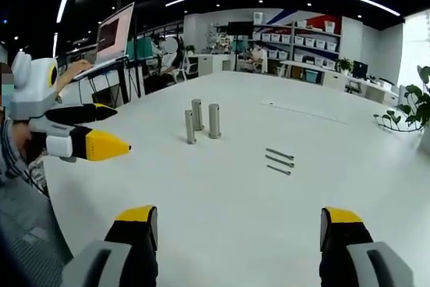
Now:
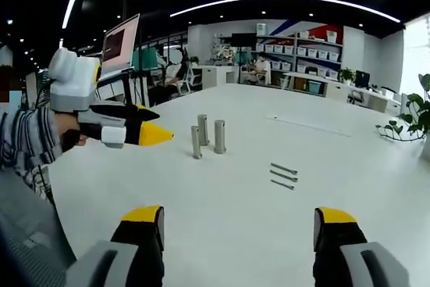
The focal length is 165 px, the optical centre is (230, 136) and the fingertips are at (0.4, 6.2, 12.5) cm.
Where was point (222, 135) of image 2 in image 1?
[216, 120]
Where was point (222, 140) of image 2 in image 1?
[217, 124]
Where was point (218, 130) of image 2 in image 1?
[213, 115]
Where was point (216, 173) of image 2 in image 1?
[210, 159]
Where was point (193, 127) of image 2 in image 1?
[186, 112]
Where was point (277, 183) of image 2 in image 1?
[273, 169]
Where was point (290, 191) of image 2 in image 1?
[287, 176]
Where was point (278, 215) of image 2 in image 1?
[275, 202]
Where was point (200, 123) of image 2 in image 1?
[194, 108]
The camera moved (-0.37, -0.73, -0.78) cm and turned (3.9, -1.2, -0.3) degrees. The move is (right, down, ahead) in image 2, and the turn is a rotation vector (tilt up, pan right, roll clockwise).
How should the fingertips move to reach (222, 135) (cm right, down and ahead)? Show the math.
In image 1: (216, 120)
Lens distortion: small
Corrected for the turn = (216, 120) rotated by (-3.9, 1.2, 0.3) degrees = (220, 131)
Parallax in y = 131 − 135 = -4 px, too small to triangulate
Depth ≈ 31.5 cm
Right of the camera = (x − centre x) × depth / focal length = (222 − 230) × 31.5 / 165 = -1.5 cm
Down from the camera = (y − centre y) × depth / focal length = (135 − 136) × 31.5 / 165 = -0.2 cm
Offset = (right, down, depth) − fingertips = (-1.5, -0.2, 31.5) − (0.4, 6.2, 12.5) = (-1.9, -6.4, 19.0) cm
If I closed now, would that point be between the fingertips? no
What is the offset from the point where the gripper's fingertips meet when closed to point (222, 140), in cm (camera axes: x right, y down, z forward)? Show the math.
In image 1: (217, 124)
Lens distortion: small
Corrected for the turn = (217, 124) rotated by (-3.9, 1.2, 0.3) degrees = (221, 135)
Parallax in y = 135 − 140 = -5 px, too small to triangulate
Depth ≈ 32.0 cm
Right of the camera ≈ -1.4 cm
Down from the camera ≈ 0.8 cm
Offset = (right, down, depth) − fingertips = (-1.4, 0.8, 32.0) − (0.4, 6.2, 12.5) = (-1.8, -5.4, 19.5) cm
If I closed now, would that point be between the fingertips? no
